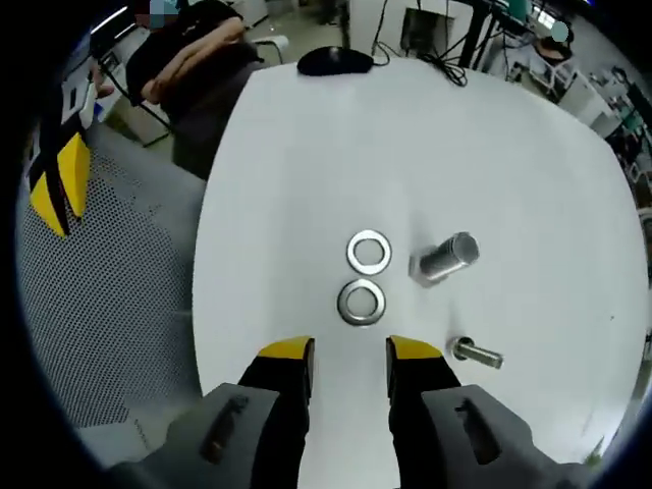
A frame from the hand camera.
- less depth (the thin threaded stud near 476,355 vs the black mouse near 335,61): The thin threaded stud.
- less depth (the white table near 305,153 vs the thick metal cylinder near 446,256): The thick metal cylinder.
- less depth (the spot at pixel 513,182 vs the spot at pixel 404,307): The spot at pixel 404,307.
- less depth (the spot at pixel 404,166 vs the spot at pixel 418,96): The spot at pixel 404,166.
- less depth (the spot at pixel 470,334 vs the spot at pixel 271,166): The spot at pixel 470,334.
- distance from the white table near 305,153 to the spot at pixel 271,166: 3.6 cm.
